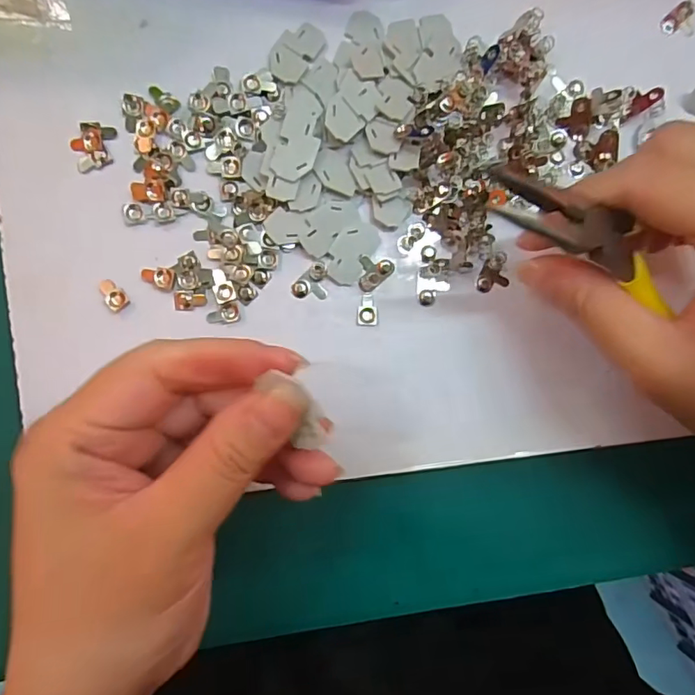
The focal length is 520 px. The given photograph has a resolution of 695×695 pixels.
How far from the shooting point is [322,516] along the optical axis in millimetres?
237

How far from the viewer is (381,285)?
0.217 metres

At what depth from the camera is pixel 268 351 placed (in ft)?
0.507

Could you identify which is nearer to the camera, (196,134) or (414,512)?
(196,134)

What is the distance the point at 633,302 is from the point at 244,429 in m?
0.133

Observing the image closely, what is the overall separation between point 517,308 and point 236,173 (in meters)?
0.129

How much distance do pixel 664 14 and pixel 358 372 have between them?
202 mm

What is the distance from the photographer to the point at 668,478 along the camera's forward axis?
0.826 ft

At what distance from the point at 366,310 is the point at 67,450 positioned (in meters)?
0.121

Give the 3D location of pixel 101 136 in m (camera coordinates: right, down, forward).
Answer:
(-0.097, -0.083, 0.208)

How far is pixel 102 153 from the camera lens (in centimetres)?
20.9

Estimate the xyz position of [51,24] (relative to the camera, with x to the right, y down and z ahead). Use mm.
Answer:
(-116, -126, 208)

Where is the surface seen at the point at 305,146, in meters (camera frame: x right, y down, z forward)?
(-0.017, -0.079, 0.208)

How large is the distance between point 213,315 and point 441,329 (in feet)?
0.312

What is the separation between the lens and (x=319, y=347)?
21.6cm

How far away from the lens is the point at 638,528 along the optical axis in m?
0.252

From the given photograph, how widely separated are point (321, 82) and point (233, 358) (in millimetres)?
130

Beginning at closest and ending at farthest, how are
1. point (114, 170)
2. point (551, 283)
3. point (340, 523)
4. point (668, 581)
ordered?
point (551, 283) → point (114, 170) → point (340, 523) → point (668, 581)

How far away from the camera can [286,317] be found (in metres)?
0.215

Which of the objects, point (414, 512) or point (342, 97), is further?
point (414, 512)

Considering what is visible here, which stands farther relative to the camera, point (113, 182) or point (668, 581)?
point (668, 581)

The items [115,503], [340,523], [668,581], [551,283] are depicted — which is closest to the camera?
[115,503]

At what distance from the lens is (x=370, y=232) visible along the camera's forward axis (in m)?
0.216
